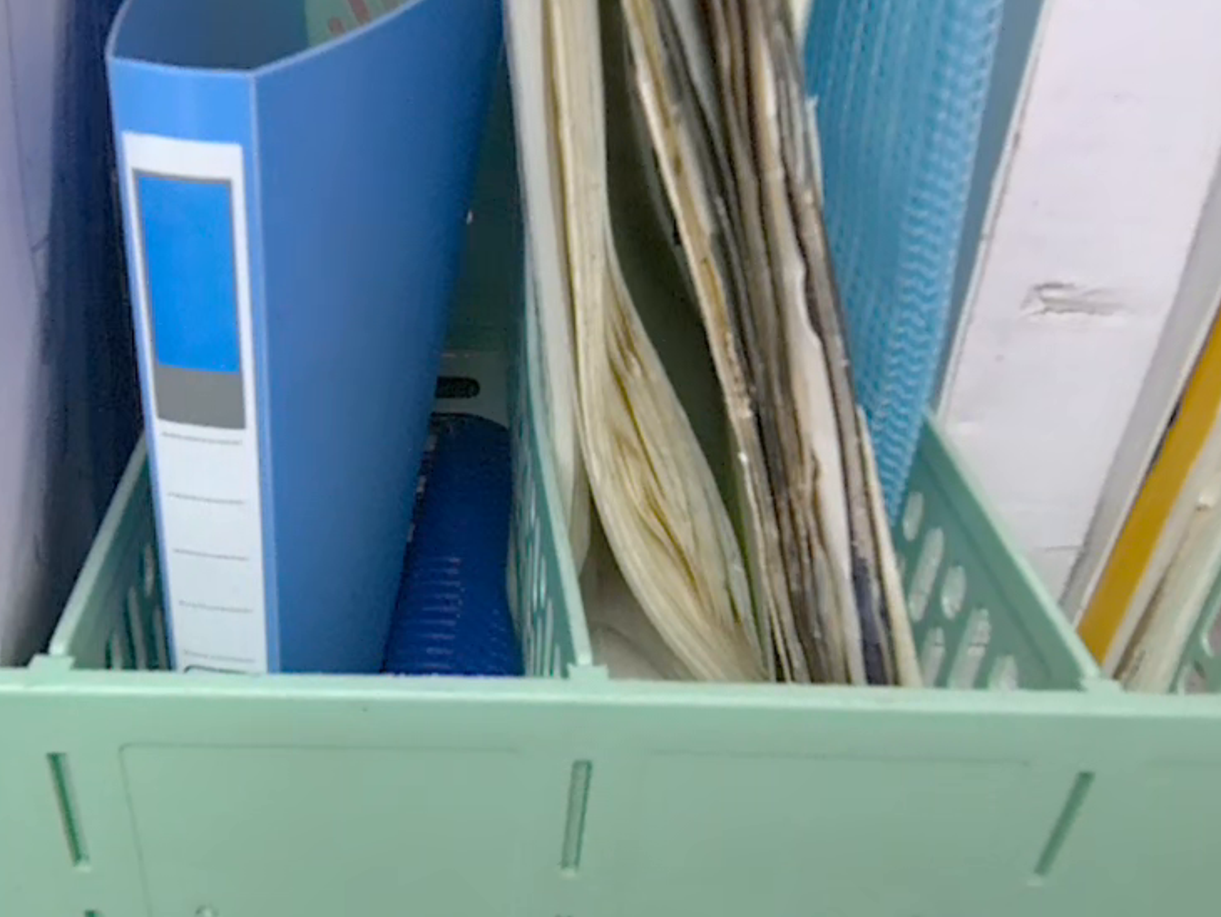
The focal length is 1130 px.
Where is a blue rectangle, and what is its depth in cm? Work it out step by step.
Location: (189, 223)
Endpoints: (182, 178), (197, 370)
Apparent size = √((197 - 182)² + (370 - 178)²) = 193 px
True size ≈ 2.5 cm
Depth = focal length · true size / apparent size = 1130 · 2.5 / 193 = 14.6 cm
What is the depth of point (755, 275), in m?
0.161
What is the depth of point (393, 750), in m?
0.170
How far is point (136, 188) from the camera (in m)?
0.147
